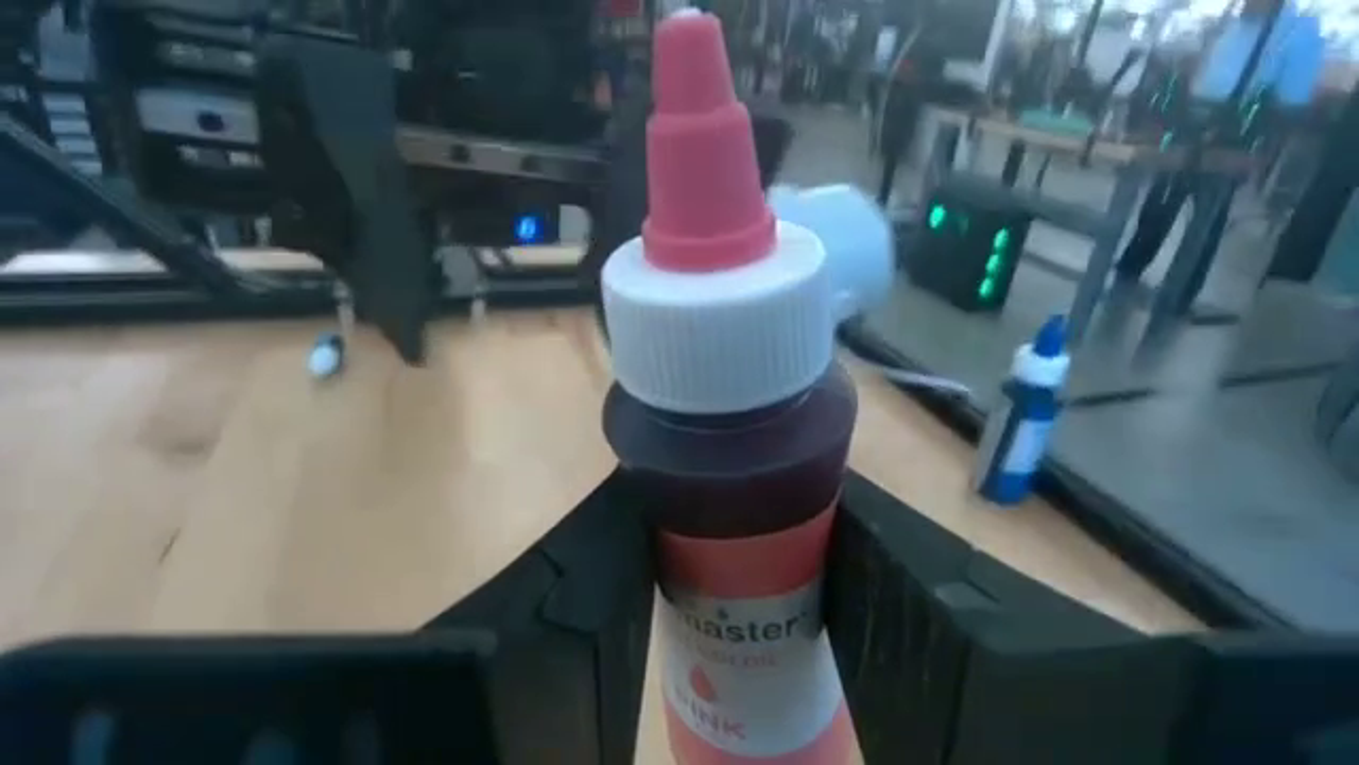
Prompt: Roughly how far is the blue-capped bottle at (1011, 447) from the pink-tipped bottle at (729, 294) in the actual scene? No need to be exact. Say it as you would aloud.
Response: fifteen inches

Prompt: What is the length of the blue-capped bottle at (1011, 447) at its widest or tallest, whichever is longer? No need to be exact. Say it as you would aloud.
Response: five inches

Prompt: Determine whether the blue-capped bottle at (1011, 447) is wider than 0.5 inches. (Y/N)
Response: Y

